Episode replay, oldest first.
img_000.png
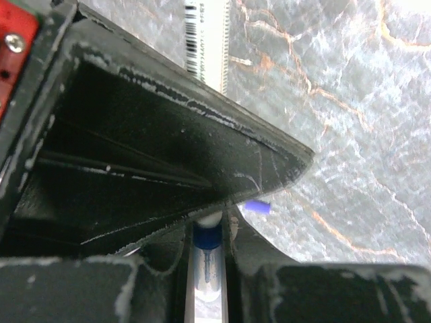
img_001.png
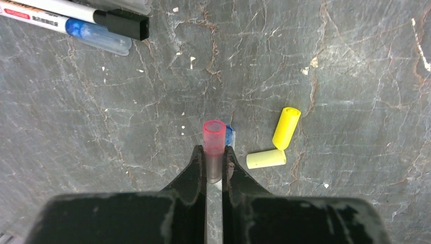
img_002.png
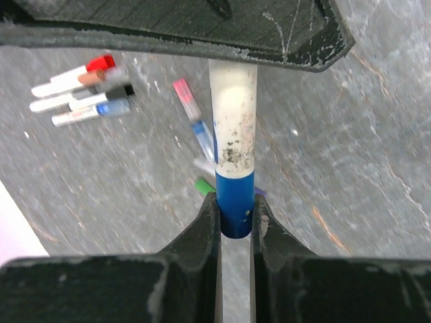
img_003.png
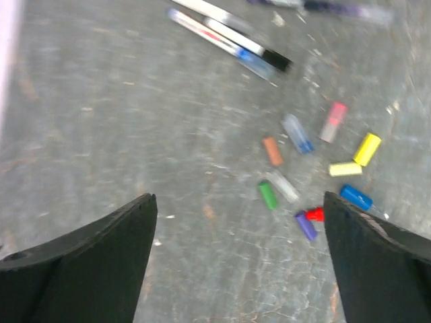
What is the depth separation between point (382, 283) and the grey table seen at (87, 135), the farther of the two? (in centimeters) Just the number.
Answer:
34.0
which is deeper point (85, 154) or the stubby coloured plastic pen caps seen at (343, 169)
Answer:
point (85, 154)
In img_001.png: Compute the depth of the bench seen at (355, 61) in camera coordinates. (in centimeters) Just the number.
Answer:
12.9
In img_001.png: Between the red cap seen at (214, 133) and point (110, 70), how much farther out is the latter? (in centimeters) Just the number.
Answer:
5.8
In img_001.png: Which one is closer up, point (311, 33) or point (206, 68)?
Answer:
point (311, 33)
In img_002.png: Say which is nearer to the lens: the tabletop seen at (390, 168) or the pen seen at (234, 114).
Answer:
pen
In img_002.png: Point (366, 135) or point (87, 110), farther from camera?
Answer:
point (87, 110)
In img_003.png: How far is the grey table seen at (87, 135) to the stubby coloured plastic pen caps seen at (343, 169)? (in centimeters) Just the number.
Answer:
33.8
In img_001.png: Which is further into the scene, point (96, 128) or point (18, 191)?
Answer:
point (18, 191)
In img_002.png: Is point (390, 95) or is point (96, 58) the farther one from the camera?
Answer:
point (96, 58)
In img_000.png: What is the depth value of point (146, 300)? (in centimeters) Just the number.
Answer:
3.2
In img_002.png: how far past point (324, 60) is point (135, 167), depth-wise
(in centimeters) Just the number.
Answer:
29.2
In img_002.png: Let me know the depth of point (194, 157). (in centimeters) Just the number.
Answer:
32.6
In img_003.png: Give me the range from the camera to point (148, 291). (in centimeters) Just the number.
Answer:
43.1
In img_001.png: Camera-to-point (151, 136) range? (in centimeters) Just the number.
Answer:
20.1
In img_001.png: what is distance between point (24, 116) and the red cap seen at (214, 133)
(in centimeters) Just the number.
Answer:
23.0
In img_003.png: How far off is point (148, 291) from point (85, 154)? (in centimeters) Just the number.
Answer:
21.7
